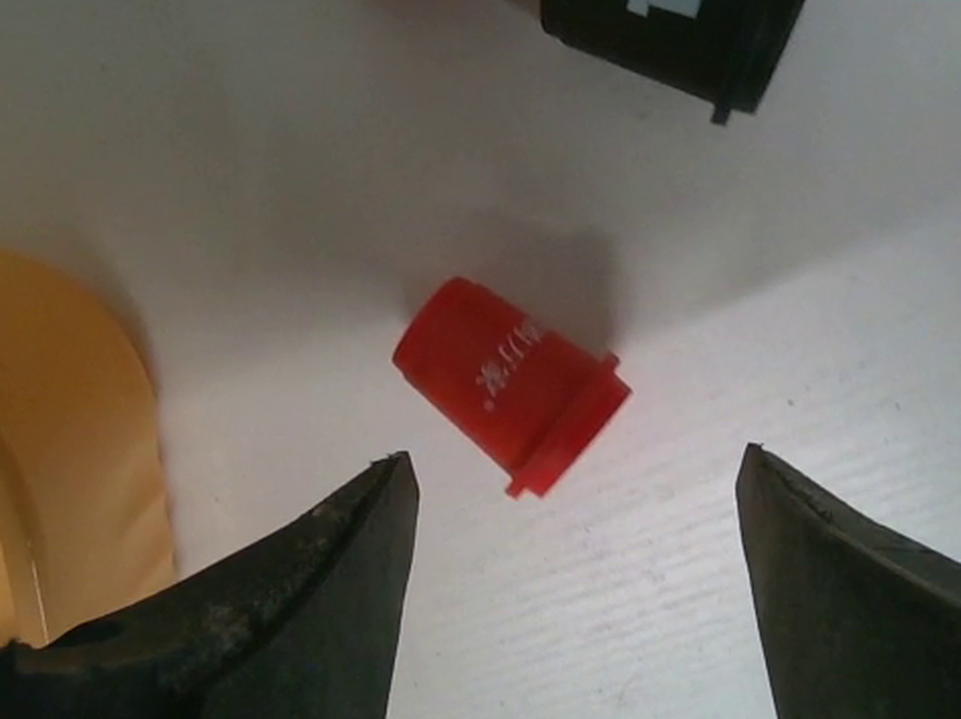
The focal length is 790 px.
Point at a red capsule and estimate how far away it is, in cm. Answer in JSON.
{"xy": [510, 383], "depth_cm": 15.0}
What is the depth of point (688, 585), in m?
0.192
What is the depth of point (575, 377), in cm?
15.2
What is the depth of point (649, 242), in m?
0.165
